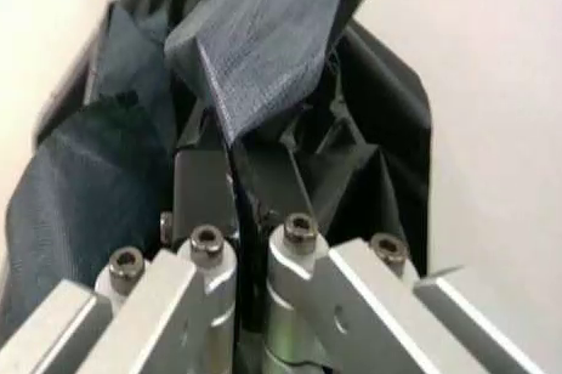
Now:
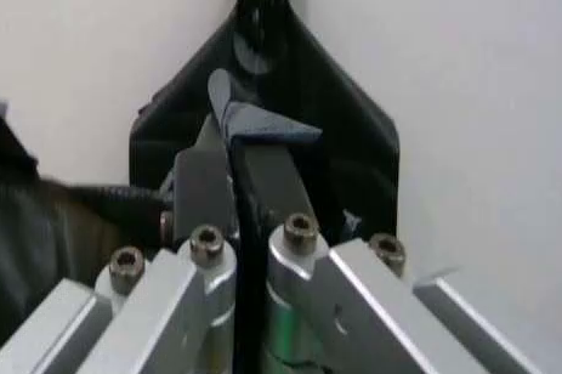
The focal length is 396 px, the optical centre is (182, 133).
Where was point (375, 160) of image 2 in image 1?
[392, 145]
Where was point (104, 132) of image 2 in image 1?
[17, 126]
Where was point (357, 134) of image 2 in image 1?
[361, 104]
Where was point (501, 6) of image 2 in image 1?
out of view
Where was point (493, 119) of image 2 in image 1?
out of view
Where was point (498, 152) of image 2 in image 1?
out of view
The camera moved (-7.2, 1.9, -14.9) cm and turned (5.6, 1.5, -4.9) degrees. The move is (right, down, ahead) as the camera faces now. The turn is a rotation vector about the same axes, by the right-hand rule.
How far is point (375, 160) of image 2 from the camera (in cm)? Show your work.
Same point in image 1: (392, 145)
Lens distortion: small, but non-square pixels can throw off triangulation
Depth ~ 39.2 cm
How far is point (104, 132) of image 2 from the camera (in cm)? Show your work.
Same point in image 1: (17, 126)
Lens distortion: small
With the camera's turn undone = (17, 126) rotated by (-5.6, -1.5, 4.9) degrees = (4, 150)
Shift in x = 4 - 104 = -100 px
Pixels from centre = 4 - 182 = -178 px
Depth = (focal length * move right - pixels from centre * move ahead) / shift = (396 * (-7.2) - (-178) * (-14.9)) / (-100) = (-2851.2 - 2652.2) / (-100) = -5503.4 / (-100) = 55.0 cm
